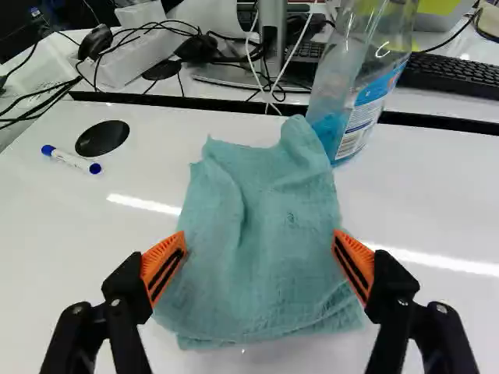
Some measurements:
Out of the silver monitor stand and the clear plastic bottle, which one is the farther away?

the silver monitor stand

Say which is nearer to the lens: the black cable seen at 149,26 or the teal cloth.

the teal cloth

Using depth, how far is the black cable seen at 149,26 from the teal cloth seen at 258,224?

535 mm

